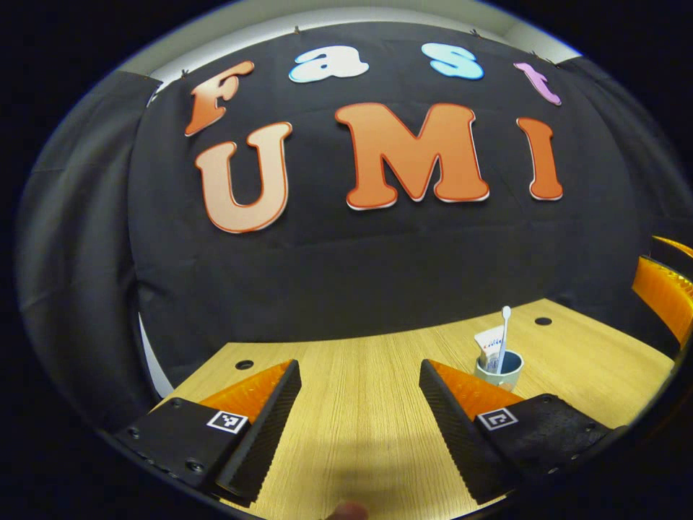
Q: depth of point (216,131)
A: ~48.9 centimetres
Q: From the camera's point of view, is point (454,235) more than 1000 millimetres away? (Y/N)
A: N
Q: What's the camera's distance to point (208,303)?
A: ~61.3 centimetres
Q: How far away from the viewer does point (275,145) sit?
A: ~50.4 centimetres
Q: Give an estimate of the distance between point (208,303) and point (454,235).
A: ~73.8 centimetres
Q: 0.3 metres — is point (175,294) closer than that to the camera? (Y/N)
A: N
